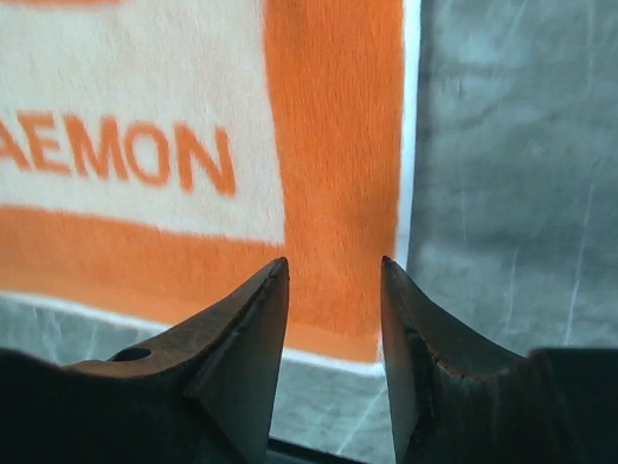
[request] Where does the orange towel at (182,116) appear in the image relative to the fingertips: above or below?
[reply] above
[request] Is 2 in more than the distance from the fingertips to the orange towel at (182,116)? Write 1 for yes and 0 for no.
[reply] 0
